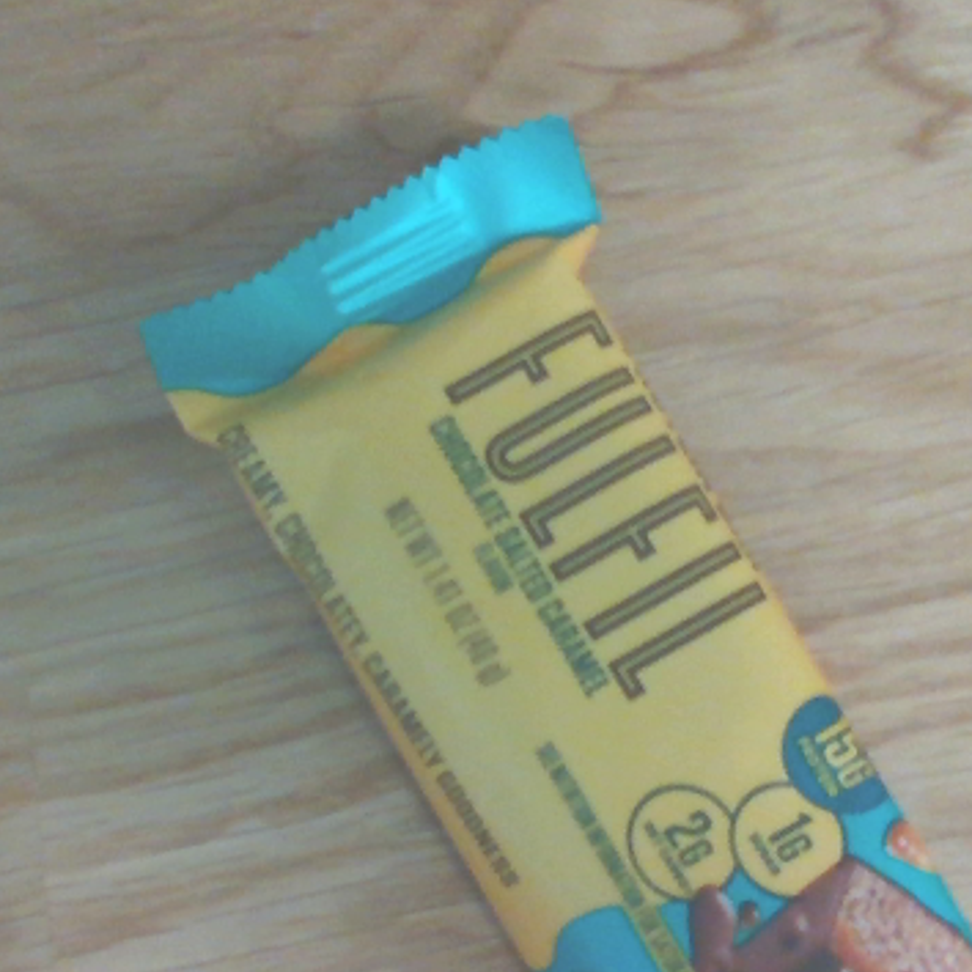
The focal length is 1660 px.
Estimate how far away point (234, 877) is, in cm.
20.2
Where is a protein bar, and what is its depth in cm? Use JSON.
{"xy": [646, 709], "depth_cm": 18.4}
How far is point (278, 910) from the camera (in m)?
0.20
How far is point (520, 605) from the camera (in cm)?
18.6
